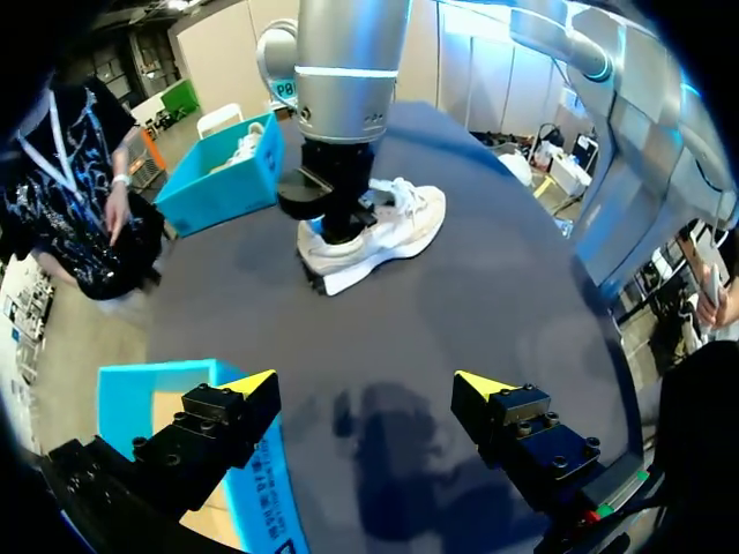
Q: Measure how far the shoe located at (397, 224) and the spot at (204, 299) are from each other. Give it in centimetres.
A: About 39.2 cm, straight-line.
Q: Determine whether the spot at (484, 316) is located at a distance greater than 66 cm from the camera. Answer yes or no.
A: no
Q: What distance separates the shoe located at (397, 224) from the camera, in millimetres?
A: Depth: 357 mm.
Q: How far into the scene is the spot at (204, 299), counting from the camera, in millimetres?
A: Approximately 409 mm.
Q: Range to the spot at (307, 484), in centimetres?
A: It's 23.9 cm away.
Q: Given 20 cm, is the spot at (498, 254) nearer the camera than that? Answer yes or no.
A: no
